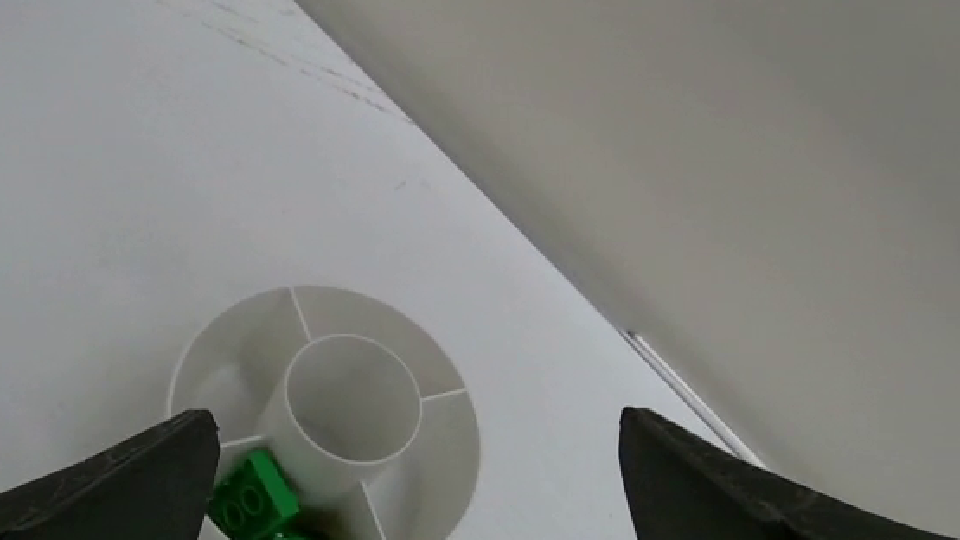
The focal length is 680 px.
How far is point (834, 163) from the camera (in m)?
0.43
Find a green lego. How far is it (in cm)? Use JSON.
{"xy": [255, 502], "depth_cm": 29.7}
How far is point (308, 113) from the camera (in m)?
0.54
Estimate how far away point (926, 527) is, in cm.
52.2
